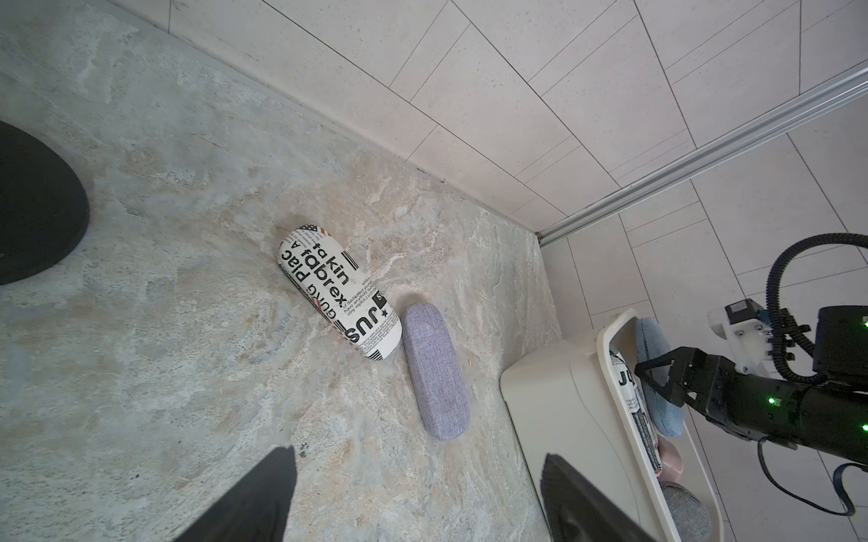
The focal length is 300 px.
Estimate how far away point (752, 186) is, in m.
0.531
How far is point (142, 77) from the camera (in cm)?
28.1
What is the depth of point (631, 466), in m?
0.333
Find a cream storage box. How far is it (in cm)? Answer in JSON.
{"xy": [554, 398], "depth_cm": 39.7}
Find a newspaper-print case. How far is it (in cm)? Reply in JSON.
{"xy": [340, 292], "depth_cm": 30.8}
